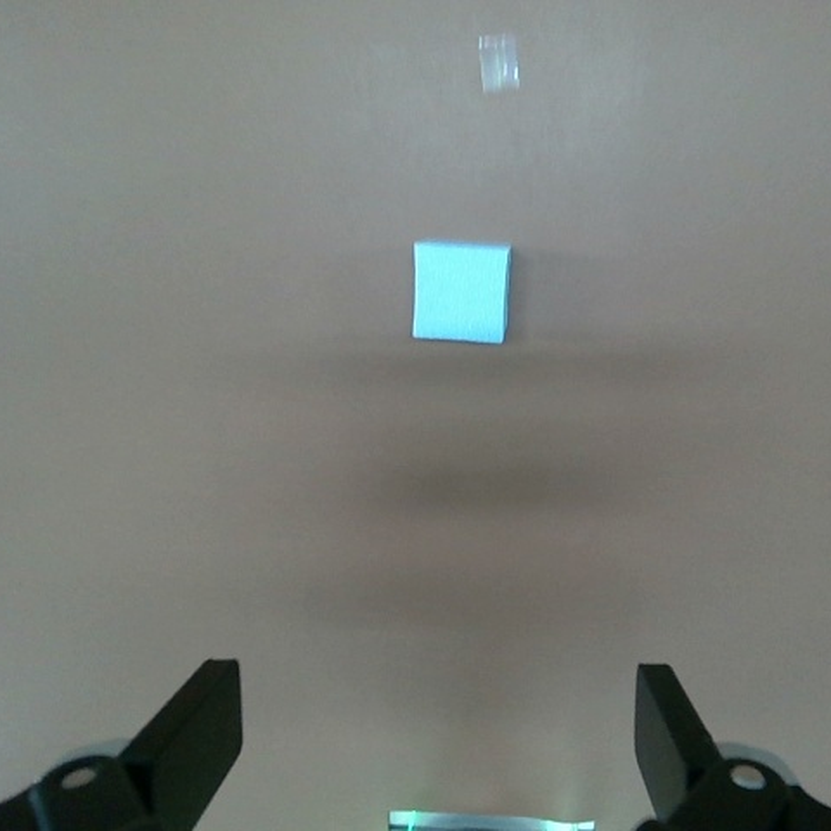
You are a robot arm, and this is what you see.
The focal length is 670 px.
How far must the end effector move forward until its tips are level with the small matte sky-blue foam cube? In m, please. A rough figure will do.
0.29

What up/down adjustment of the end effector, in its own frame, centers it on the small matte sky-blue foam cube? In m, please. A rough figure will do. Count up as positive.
0.12

